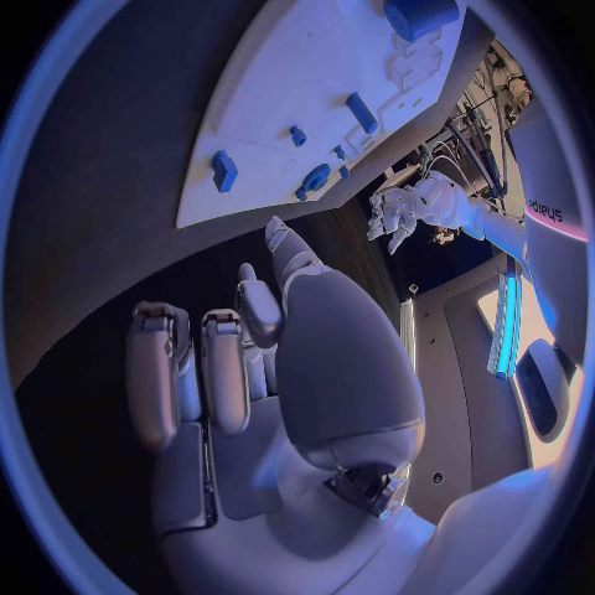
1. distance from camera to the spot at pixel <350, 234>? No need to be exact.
1.68 m or so.
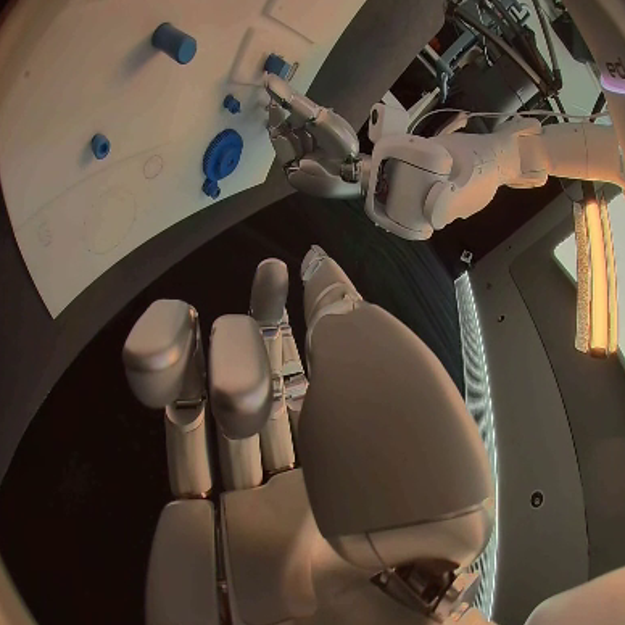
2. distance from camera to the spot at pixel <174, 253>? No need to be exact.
0.31 m or so.
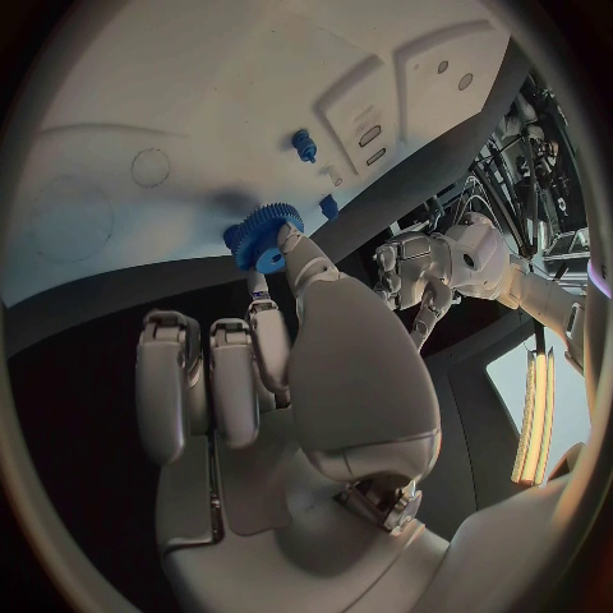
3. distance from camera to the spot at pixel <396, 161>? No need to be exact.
0.18 m or so.
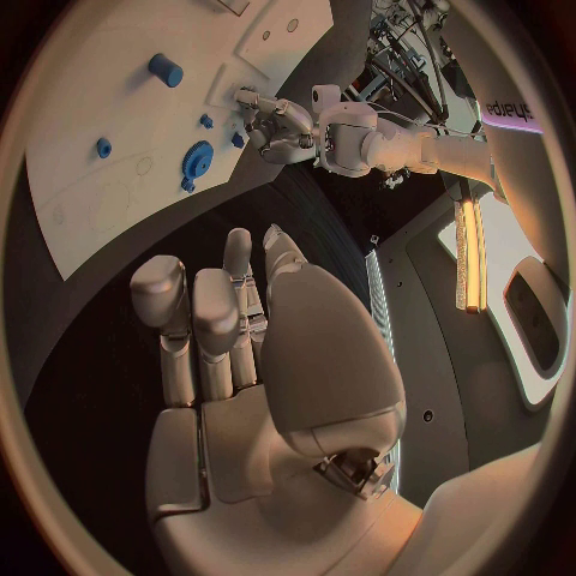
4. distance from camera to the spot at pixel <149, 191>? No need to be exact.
0.17 m or so.
